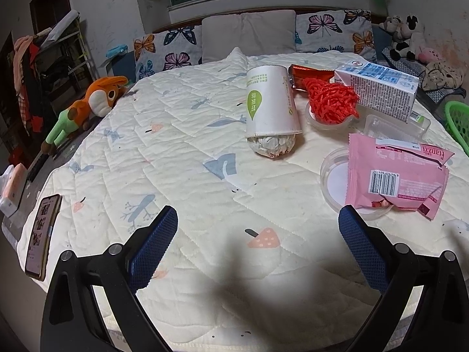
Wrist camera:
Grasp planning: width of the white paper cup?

Approx. 5.3cm.

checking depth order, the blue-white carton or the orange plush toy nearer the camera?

The blue-white carton.

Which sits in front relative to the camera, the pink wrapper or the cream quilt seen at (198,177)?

The pink wrapper.

